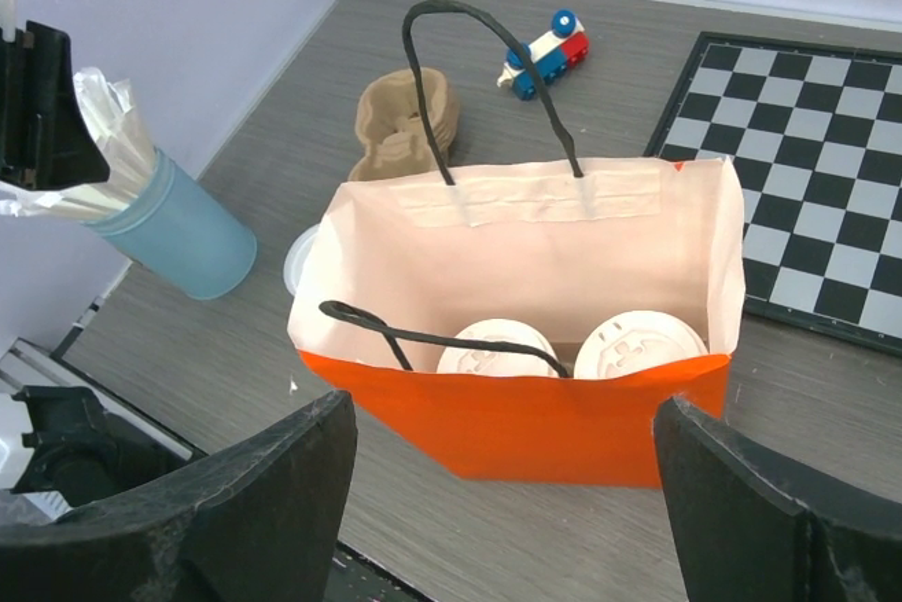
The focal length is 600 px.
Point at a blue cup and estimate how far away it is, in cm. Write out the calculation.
Location: (177, 232)
Endpoints: (136, 199), (234, 287)
Size in the image = √((234 - 136)² + (287 - 199)²) = 132 px
Actual size ≈ 14.5 cm
Depth = focal length · actual size / size in the image = 600 · 14.5 / 132 = 65.9 cm
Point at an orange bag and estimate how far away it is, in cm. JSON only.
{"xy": [560, 243], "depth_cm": 37.8}
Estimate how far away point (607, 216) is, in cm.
34.5
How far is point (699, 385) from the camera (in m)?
0.26
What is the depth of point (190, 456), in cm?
60.8
